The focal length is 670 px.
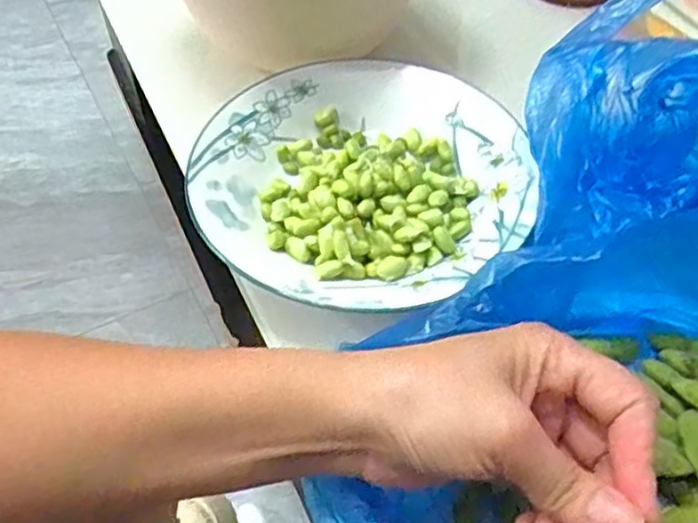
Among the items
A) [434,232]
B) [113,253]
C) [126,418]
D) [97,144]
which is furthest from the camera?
[97,144]

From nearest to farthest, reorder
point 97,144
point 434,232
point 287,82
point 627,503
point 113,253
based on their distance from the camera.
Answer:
point 627,503
point 434,232
point 287,82
point 113,253
point 97,144

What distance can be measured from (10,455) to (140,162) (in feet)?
2.67

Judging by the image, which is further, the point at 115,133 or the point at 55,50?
the point at 55,50

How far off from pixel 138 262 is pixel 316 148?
0.55m

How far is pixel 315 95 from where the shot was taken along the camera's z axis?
432 mm

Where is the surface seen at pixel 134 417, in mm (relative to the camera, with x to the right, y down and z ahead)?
(-77, 56, 244)

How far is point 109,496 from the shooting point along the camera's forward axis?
248 mm

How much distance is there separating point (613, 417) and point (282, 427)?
0.381ft

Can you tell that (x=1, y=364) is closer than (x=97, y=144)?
Yes

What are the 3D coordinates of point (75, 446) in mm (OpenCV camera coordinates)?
(-98, 66, 243)

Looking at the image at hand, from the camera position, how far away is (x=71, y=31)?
120.0 centimetres

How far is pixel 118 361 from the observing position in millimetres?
259

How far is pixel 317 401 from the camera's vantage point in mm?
237

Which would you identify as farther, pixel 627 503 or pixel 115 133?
pixel 115 133

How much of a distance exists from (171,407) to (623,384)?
16.1cm

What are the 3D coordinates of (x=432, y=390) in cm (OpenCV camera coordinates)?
(2.8, 4.3, 22.5)

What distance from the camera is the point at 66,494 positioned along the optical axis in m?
0.25

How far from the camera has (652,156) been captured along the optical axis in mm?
344

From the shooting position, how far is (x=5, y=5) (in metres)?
1.24

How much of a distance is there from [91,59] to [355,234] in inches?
37.71

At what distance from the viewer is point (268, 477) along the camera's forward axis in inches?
10.05

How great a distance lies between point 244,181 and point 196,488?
196mm
